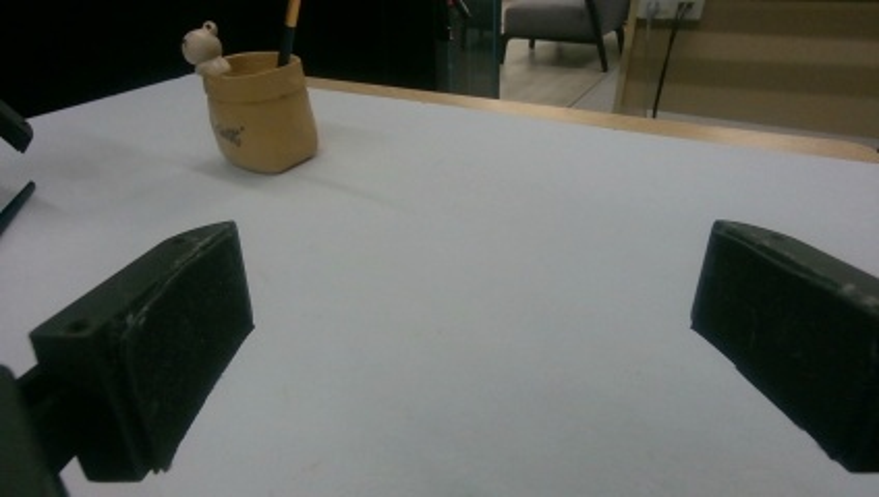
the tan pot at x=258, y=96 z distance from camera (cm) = 32.2
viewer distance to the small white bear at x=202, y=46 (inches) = 12.7
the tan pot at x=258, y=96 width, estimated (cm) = 7.4
